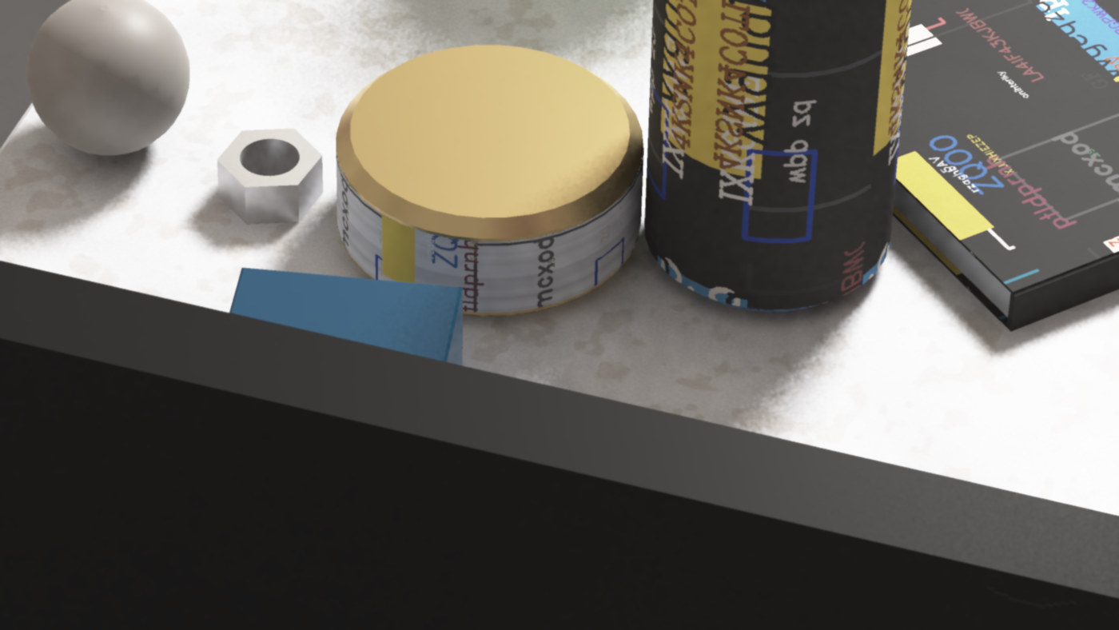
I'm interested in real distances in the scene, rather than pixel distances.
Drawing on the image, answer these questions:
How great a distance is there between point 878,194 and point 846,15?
0.071 m

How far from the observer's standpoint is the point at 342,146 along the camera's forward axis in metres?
1.160

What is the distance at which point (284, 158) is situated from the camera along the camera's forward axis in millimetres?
1197

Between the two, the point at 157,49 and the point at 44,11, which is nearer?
the point at 157,49

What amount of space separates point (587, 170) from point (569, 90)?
0.117 ft

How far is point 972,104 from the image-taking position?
1211 millimetres

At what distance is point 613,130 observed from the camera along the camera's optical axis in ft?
3.819

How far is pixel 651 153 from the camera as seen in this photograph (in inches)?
45.32

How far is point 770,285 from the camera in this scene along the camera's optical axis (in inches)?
45.15

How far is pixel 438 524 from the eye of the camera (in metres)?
0.753

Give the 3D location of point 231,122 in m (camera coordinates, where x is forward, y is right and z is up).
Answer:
(1.220, -0.095, 0.055)

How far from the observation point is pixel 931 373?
3.749 ft

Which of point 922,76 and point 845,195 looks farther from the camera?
point 922,76

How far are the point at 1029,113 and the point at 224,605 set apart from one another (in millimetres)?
480

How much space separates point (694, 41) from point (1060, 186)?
13.5 centimetres

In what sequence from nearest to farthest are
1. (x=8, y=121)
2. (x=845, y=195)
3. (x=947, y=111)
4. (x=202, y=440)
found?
(x=202, y=440), (x=845, y=195), (x=947, y=111), (x=8, y=121)

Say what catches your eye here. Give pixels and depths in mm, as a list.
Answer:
- ball [108, 75]: 1176 mm
- nut [270, 176]: 1180 mm

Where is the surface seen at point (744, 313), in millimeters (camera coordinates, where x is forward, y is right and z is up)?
(1160, 51, 0)
